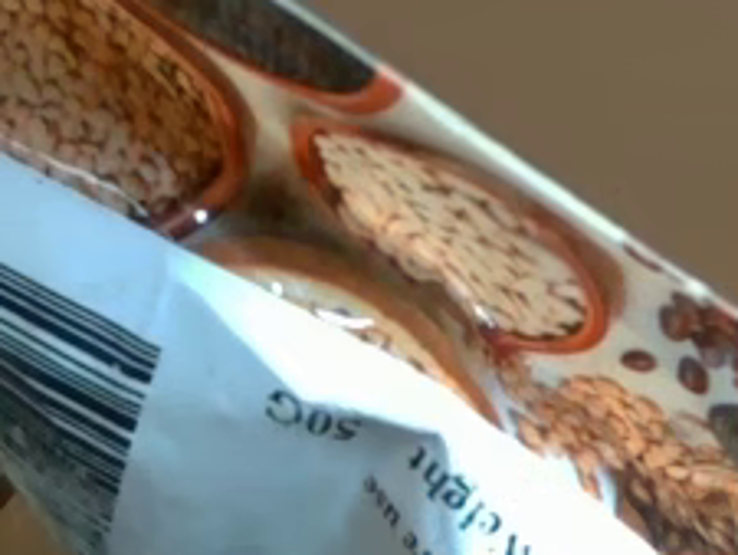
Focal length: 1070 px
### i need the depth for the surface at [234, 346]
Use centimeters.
7.7cm

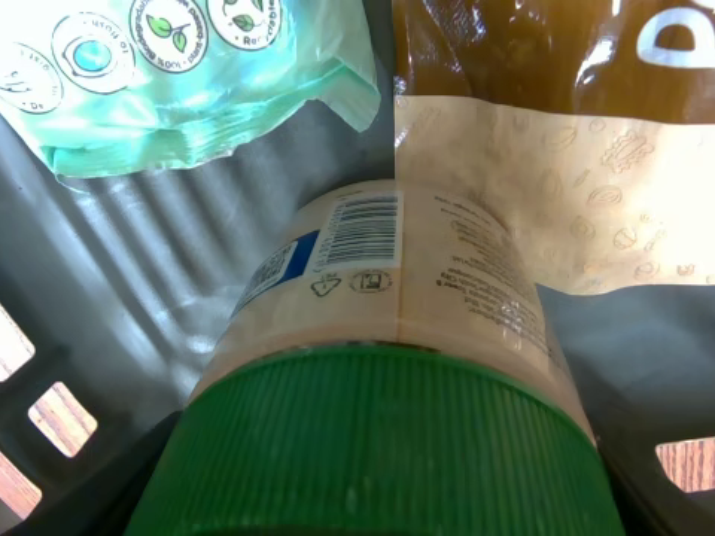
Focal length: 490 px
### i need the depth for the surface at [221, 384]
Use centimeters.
6.5cm

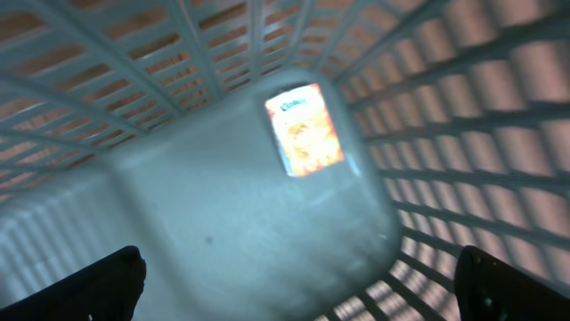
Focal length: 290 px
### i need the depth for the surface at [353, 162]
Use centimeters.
29.0cm

